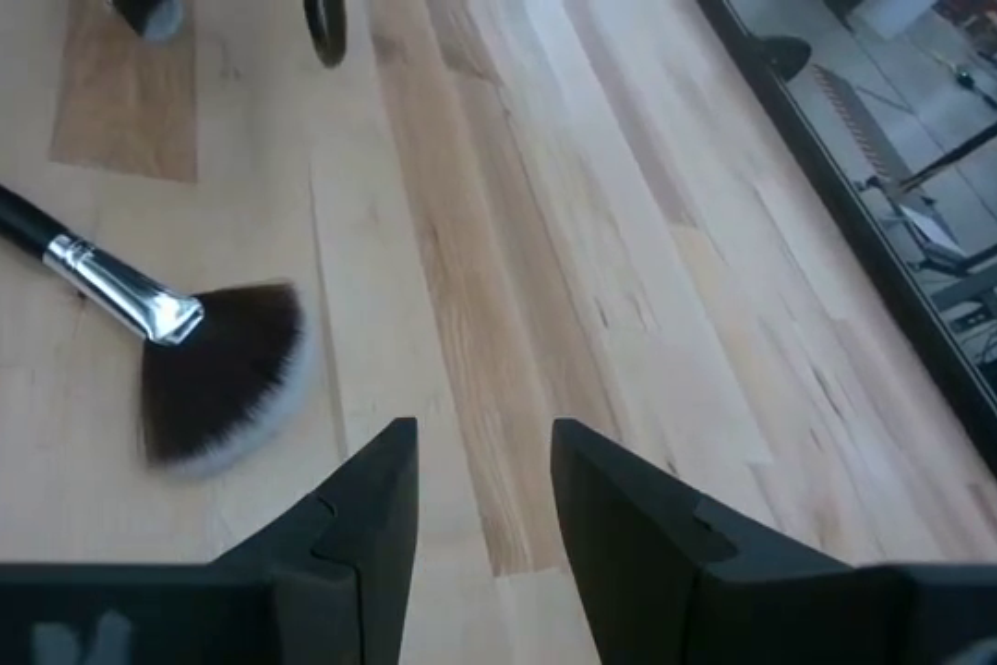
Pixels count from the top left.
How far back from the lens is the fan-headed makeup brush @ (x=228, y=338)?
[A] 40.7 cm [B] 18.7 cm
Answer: [B] 18.7 cm
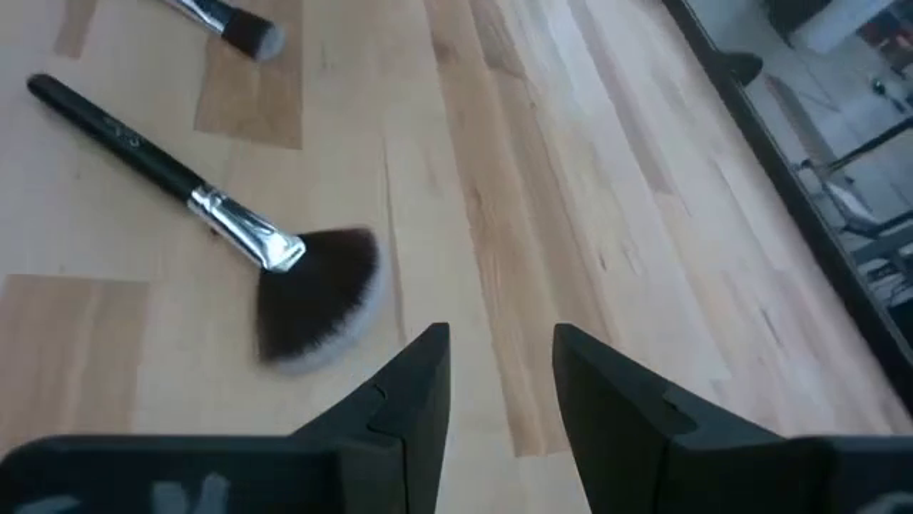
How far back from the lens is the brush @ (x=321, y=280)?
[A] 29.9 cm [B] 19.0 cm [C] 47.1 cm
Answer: [B] 19.0 cm
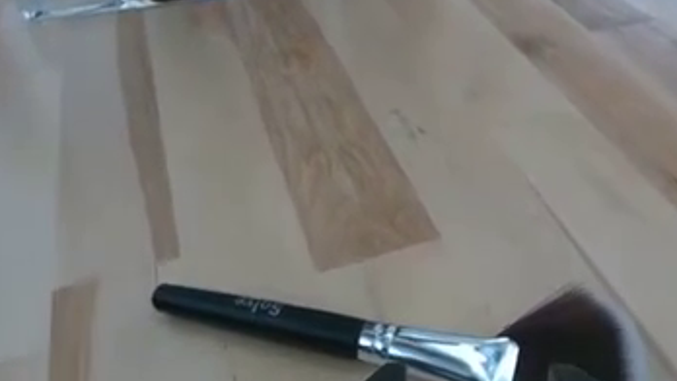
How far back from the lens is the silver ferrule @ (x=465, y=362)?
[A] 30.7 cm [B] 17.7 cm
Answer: [B] 17.7 cm
